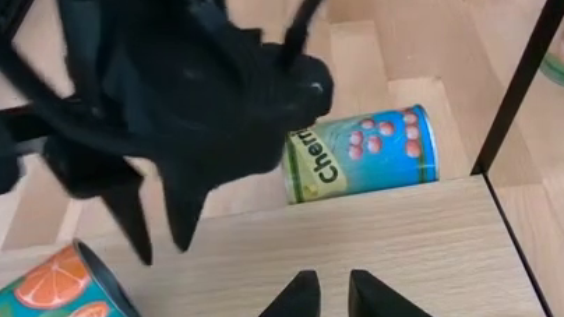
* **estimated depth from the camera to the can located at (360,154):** 28.7 cm.
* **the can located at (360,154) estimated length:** 9.6 cm.
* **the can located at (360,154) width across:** 5.0 cm.
